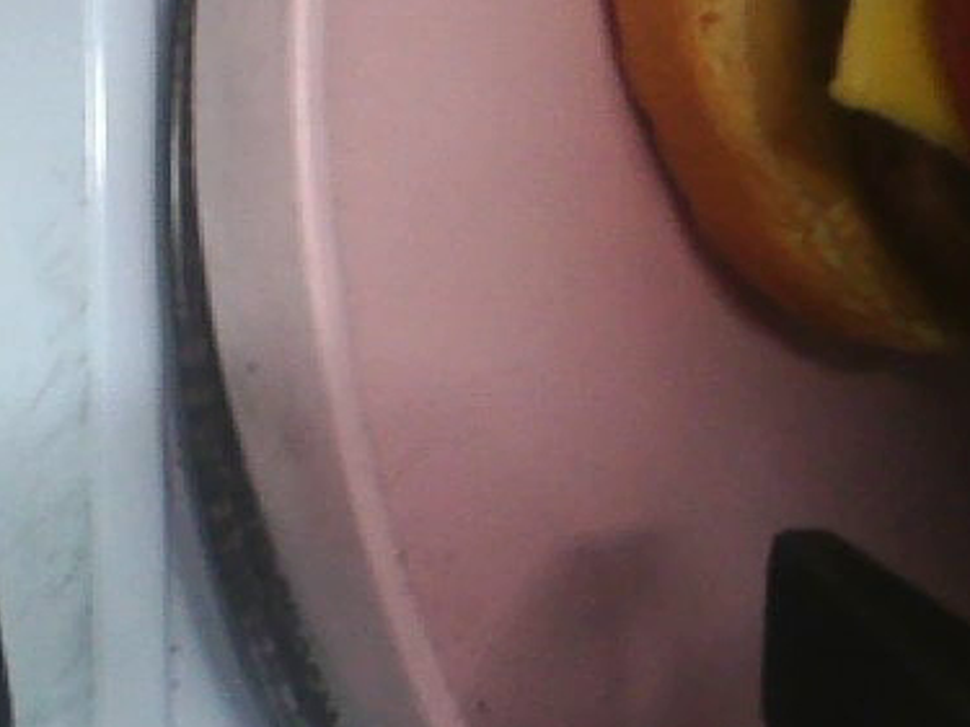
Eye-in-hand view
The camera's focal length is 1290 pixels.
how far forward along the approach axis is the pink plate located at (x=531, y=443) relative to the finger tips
Close to 4.0 cm.

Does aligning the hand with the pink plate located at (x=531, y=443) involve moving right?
Yes.

